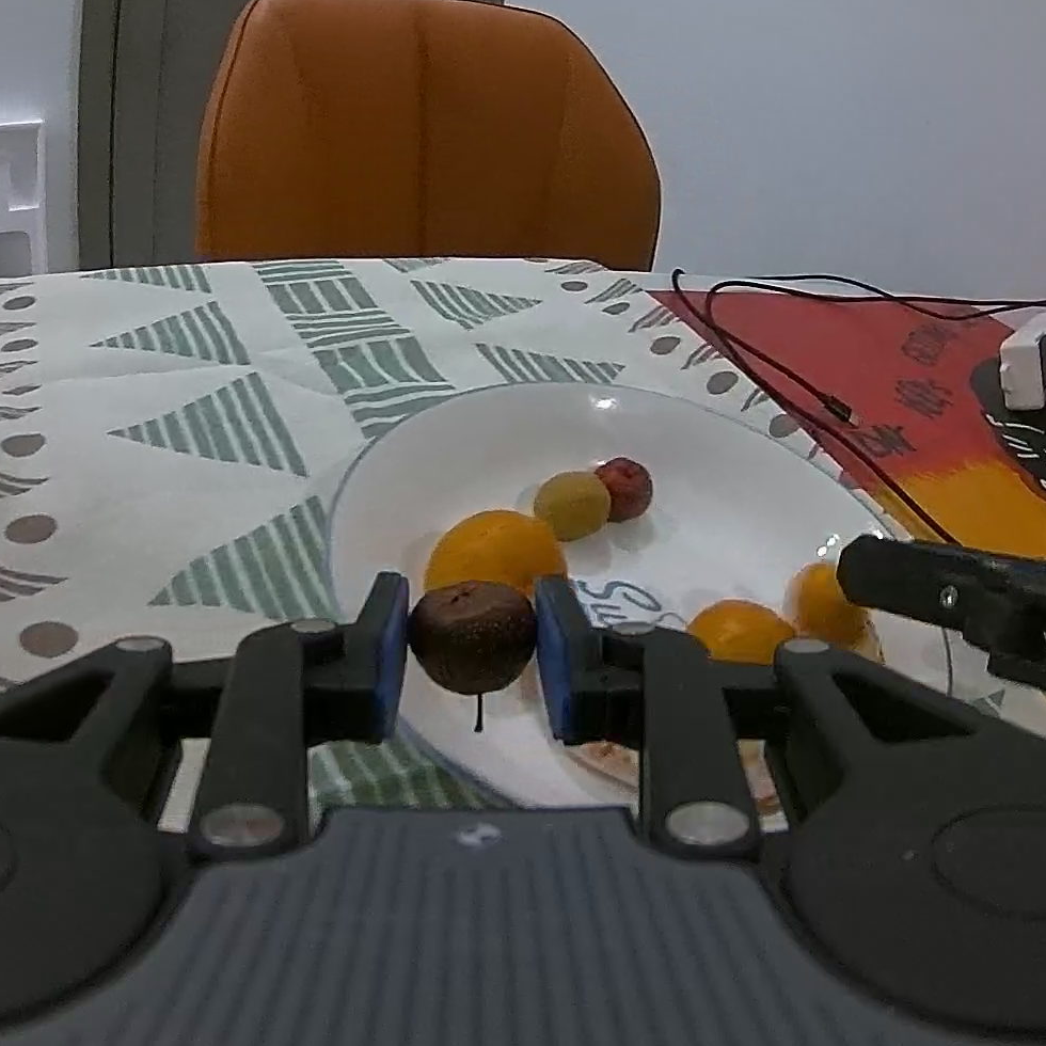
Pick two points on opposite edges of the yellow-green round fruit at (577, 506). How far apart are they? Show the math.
True size: about 2.7 cm
Edge pixels: (550, 478), (599, 529)
Size in pixels = sqrt((599 - 550)^2 + (529 - 478)^2) = 71 px
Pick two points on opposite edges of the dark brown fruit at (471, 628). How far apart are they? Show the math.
True size: about 2.0 cm
Edge pixels: (471, 581), (471, 694)
Size in pixels = 694 - 581 = 113 px
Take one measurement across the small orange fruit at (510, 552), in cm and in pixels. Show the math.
True size: about 3.9 cm
Edge pixels: (434, 549), (563, 555)
Size in pixels = sqrt((563 - 434)^2 + (555 - 549)^2) = 129 px
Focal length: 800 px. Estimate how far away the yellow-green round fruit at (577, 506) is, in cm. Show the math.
Depth = focal length * true size / size in pixels = 800 * 2.7 / 71 = 30.4 cm
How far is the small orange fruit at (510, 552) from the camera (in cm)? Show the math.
Depth = focal length * true size / size in pixels = 800 * 3.9 / 129 = 24.2 cm
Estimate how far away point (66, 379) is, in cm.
32.6
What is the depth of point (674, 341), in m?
0.445
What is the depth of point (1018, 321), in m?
0.700
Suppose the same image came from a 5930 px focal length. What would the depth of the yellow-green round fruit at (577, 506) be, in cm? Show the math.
Depth = focal length * true size / size in pixels = 5930 * 2.7 / 71 = 225.5 cm
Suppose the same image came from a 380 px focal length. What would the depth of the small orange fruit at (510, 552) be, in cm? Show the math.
Depth = focal length * true size / size in pixels = 380 * 3.9 / 129 = 11.5 cm
